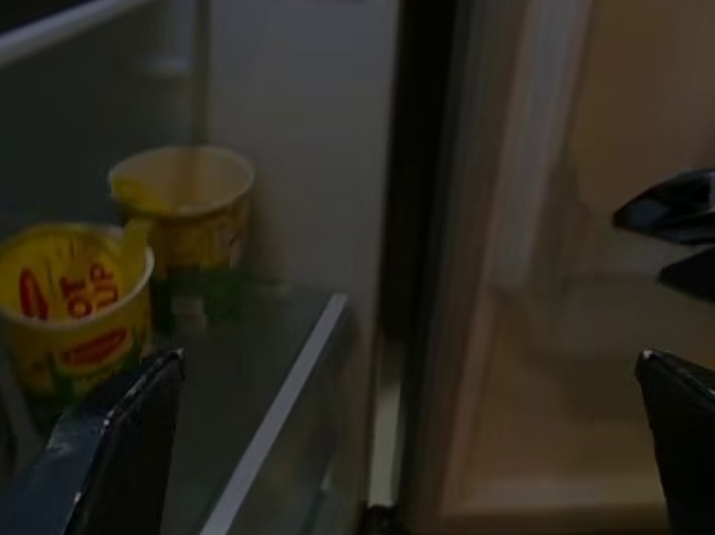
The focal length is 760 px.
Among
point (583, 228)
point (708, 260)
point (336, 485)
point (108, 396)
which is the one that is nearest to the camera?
point (108, 396)

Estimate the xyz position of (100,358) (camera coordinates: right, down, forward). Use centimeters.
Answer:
(-12.6, 4.5, 37.2)

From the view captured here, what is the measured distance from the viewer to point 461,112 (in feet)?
1.560

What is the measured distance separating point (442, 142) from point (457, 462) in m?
0.304

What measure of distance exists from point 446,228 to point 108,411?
0.447 meters

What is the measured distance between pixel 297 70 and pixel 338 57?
2.9 centimetres

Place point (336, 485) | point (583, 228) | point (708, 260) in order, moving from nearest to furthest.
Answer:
1. point (708, 260)
2. point (583, 228)
3. point (336, 485)

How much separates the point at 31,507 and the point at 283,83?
443 millimetres

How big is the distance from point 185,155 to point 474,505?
1.361 ft

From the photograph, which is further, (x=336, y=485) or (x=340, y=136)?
(x=336, y=485)

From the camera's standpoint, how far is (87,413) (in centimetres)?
8.3

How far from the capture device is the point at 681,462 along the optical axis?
9.6cm

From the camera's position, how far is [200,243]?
1.507 feet

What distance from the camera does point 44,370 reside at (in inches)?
14.45

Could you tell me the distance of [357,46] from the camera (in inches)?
18.48

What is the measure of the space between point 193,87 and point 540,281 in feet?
0.869

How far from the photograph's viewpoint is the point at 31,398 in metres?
0.383

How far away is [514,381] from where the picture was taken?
1.947 ft

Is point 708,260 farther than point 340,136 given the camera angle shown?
No

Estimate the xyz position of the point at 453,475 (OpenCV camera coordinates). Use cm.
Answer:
(8.6, 18.5, 67.0)

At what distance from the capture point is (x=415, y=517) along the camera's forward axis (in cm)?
70.5

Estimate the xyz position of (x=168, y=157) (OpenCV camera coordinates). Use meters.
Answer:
(-0.124, -0.073, 0.503)
